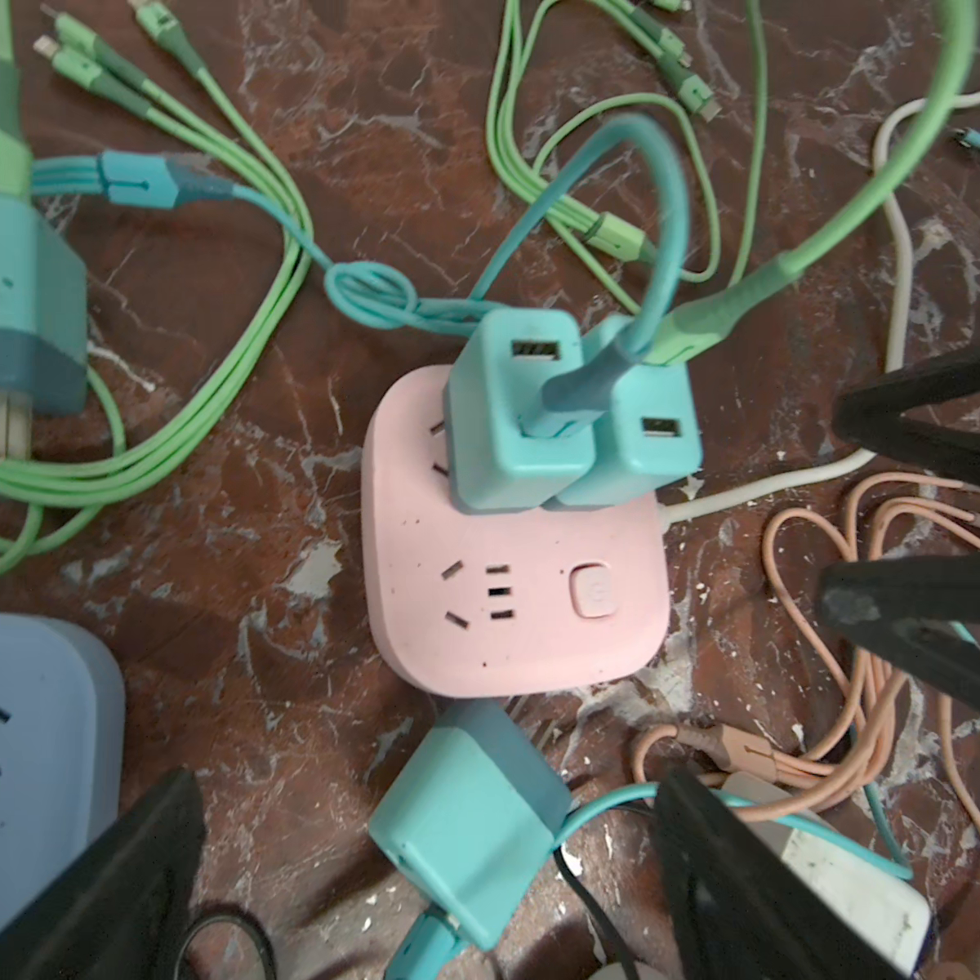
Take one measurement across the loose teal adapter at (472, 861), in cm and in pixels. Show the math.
Actual size ≈ 4.5 cm
Endpoints: (380, 803), (524, 893)
Apparent size = sqrt((524 - 380)^2 + (893 - 803)^2) = 170 px
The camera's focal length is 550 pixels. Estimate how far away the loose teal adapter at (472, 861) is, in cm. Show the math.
Depth = focal length * actual size / apparent size = 550 * 4.5 / 170 = 14.6 cm
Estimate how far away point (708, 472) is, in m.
0.234
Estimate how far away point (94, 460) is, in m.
0.174
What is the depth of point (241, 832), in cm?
16.1
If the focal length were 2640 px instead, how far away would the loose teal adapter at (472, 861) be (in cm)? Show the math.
Depth = focal length * actual size / apparent size = 2640 * 4.5 / 170 = 69.9 cm
